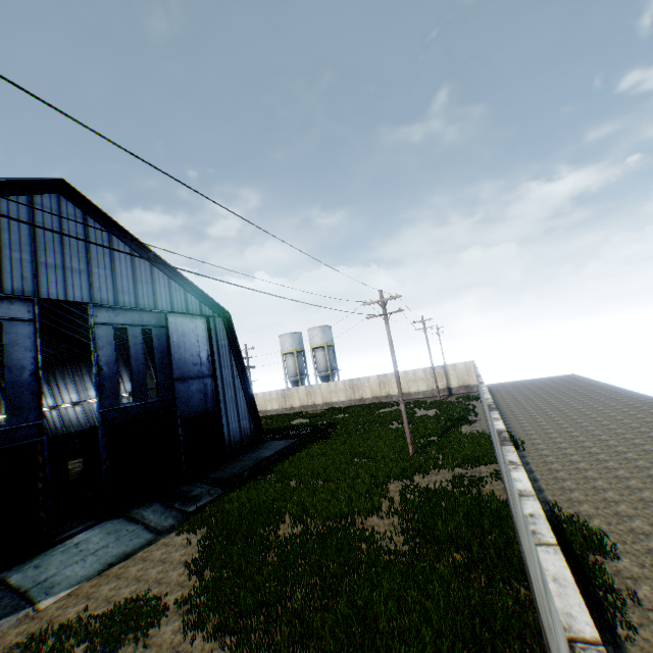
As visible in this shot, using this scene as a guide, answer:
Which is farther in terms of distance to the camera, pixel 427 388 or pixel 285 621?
pixel 427 388

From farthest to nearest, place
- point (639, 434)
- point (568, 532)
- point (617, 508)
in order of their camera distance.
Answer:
point (639, 434) → point (617, 508) → point (568, 532)

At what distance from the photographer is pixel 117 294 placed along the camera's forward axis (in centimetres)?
1844

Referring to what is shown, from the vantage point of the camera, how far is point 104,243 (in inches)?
722

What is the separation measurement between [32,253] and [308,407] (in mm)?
37355

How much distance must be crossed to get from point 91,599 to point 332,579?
7965 millimetres

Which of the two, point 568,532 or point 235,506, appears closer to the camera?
point 568,532

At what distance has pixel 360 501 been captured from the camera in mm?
13734

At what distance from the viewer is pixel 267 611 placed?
806 centimetres

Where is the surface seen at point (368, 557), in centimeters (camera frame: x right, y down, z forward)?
(124, 677, 956)

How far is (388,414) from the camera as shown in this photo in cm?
3312

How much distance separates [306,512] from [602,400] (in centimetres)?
2462

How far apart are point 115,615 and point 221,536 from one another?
396 centimetres

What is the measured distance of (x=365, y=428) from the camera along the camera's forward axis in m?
28.2

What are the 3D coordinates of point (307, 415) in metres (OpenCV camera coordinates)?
(-2.53, 11.95, 43.69)

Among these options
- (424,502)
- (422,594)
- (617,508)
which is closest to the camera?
(422,594)

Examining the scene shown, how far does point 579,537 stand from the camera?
874 centimetres

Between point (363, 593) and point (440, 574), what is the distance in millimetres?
2161

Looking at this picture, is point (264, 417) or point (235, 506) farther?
point (264, 417)

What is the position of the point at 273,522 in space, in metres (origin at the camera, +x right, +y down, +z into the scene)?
(-2.10, 7.86, 13.07)

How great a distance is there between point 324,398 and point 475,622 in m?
39.9

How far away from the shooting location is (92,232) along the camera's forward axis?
17.8m

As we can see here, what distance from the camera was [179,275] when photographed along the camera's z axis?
74.5 ft
